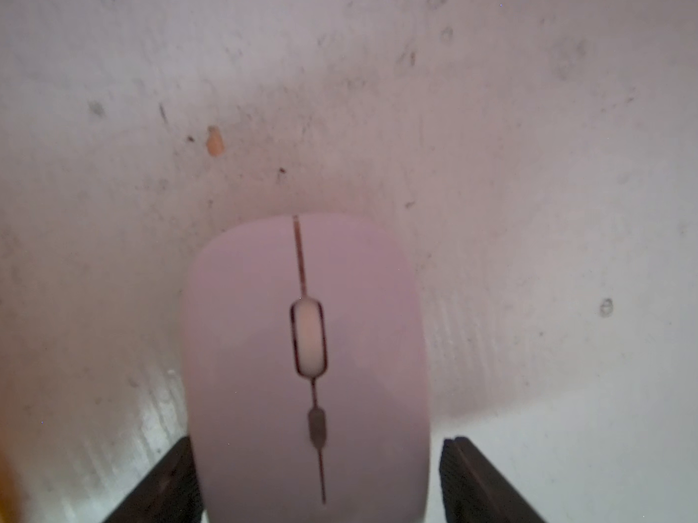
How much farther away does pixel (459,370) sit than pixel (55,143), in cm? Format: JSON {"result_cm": 3.3}
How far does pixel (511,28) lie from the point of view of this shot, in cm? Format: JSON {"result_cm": 8.7}
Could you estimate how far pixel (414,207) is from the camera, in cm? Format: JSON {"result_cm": 9.2}
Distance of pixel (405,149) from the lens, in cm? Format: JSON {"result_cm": 8.8}
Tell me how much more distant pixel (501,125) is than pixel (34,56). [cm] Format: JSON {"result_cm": 2.4}
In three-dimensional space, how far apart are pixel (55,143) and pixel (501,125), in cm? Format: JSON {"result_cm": 10.9}
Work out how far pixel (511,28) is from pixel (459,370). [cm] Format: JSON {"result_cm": 8.9}
